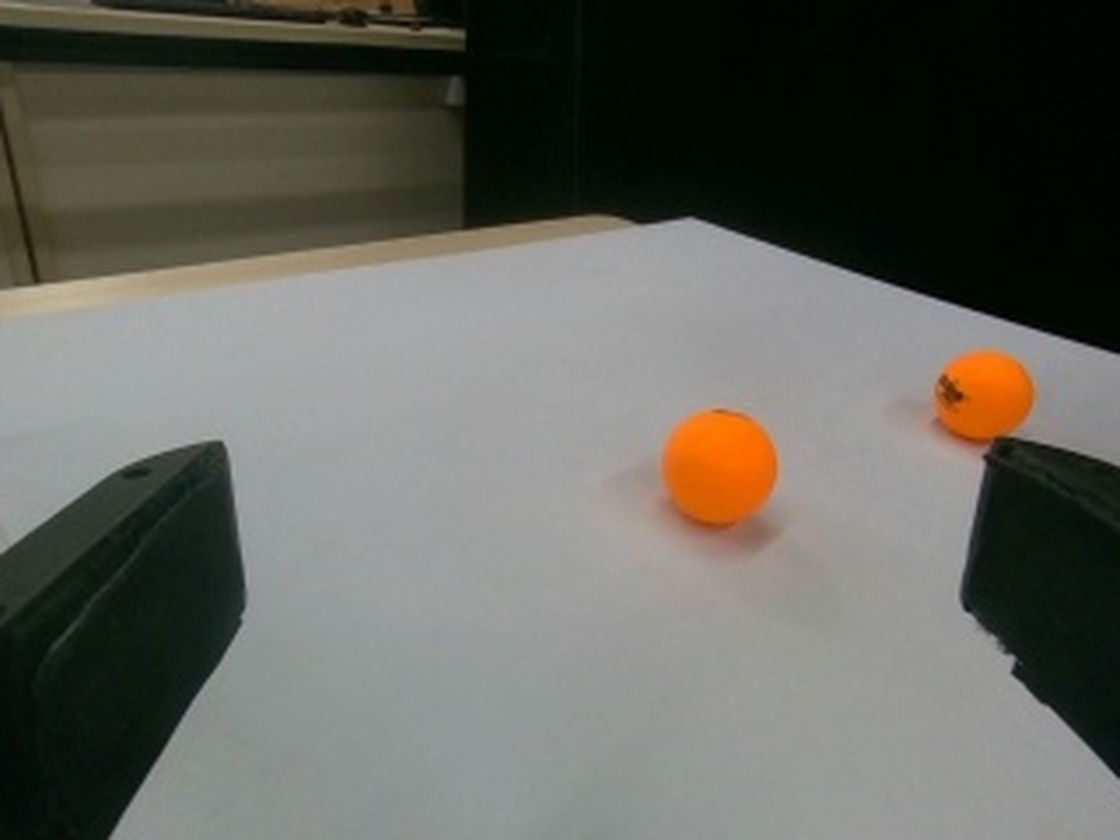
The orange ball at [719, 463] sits 10.0 inches from the camera.
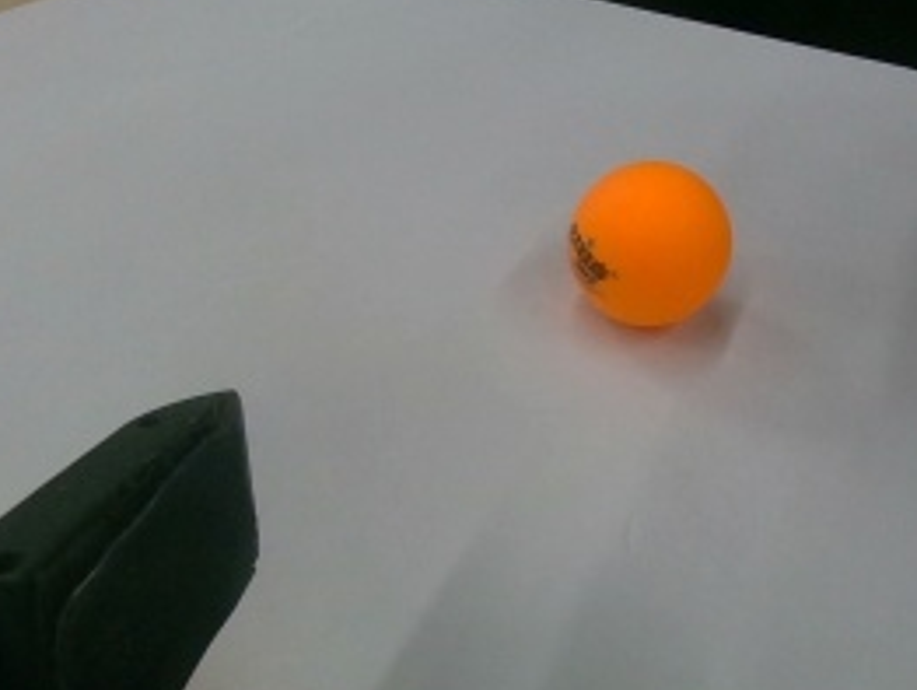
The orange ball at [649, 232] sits 6.8 inches from the camera.
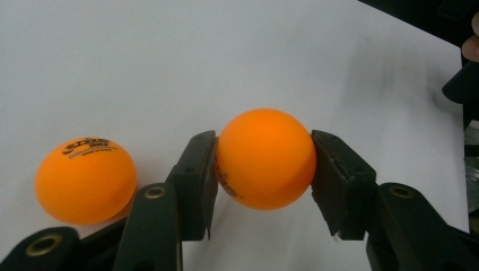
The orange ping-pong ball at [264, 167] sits 2.8 inches from the camera.
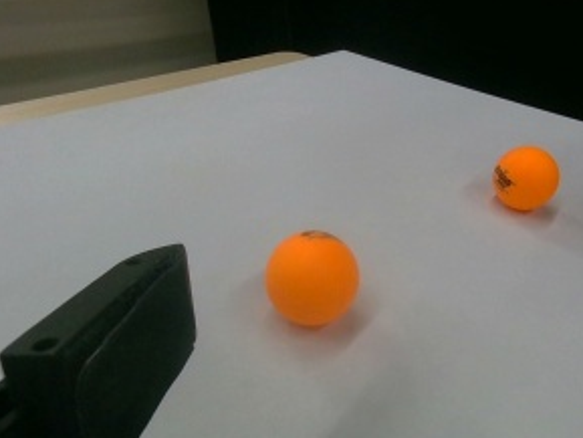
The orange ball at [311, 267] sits 6.8 inches from the camera.
